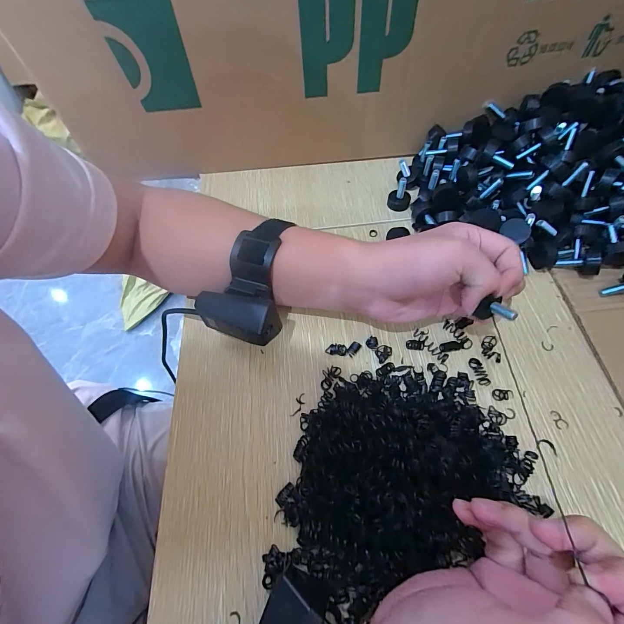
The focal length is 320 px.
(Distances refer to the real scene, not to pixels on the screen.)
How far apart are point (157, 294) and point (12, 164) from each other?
3.440 ft

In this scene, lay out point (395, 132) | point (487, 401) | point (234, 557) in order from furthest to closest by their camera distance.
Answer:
1. point (395, 132)
2. point (487, 401)
3. point (234, 557)

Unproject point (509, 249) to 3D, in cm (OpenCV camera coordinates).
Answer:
(14.3, -4.5, 23.1)

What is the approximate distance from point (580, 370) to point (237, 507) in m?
0.291

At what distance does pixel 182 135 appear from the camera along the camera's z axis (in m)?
0.367

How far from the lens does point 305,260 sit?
251mm

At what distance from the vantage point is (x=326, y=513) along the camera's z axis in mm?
210

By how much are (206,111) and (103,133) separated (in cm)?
12.3

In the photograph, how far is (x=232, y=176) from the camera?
0.411m

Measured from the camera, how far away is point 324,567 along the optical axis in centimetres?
20.3

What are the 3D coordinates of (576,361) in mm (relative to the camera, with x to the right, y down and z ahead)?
(222, 41, 268)

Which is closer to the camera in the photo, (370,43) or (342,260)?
(342,260)

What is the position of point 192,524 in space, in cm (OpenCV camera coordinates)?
(-8.3, 14.8, 22.2)

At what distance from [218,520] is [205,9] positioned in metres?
0.408

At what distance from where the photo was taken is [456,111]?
0.356 metres

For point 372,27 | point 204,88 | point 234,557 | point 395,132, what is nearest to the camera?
point 234,557

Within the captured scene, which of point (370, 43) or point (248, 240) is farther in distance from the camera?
point (370, 43)

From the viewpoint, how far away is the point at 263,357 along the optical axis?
11.04 inches

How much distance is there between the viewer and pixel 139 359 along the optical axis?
3.702 feet

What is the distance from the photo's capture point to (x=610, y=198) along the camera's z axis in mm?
299

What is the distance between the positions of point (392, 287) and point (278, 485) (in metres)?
0.165

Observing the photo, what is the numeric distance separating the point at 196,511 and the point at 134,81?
0.393 meters

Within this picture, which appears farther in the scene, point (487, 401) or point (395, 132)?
point (395, 132)
